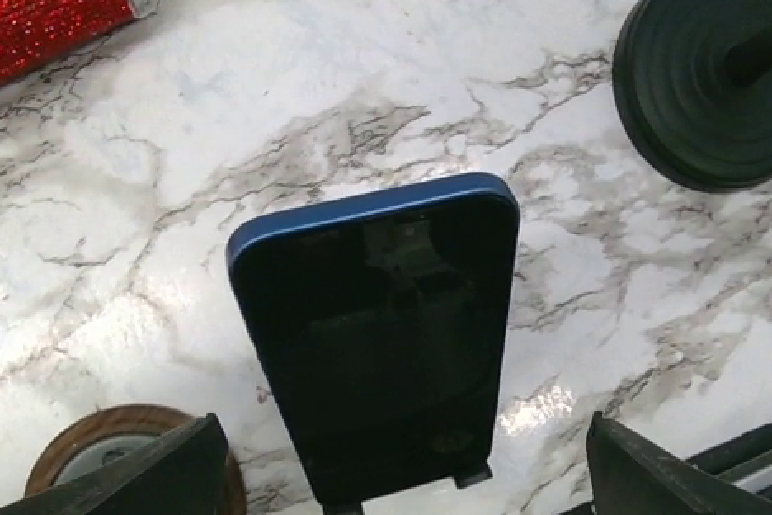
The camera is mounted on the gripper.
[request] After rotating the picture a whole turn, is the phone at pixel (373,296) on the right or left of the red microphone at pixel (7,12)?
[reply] Right.
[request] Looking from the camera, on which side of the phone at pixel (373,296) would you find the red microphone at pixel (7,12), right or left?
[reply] Left.
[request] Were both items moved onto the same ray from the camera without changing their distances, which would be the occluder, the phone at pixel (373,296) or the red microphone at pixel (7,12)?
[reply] The phone.
